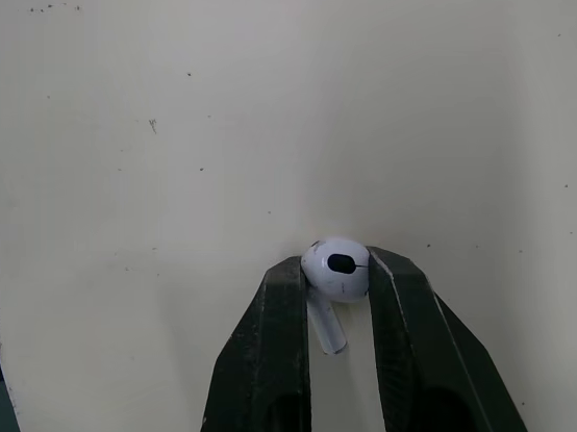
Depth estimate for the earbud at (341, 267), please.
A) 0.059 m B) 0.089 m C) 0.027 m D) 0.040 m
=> B
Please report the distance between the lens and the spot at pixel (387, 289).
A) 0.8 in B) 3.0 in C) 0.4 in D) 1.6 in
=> B
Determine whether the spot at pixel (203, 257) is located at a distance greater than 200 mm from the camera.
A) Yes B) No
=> B
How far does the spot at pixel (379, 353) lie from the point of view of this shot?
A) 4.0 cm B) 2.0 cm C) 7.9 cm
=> C
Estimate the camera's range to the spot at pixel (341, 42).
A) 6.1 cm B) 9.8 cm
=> B
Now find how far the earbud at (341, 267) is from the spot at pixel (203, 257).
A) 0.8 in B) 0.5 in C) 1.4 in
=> C
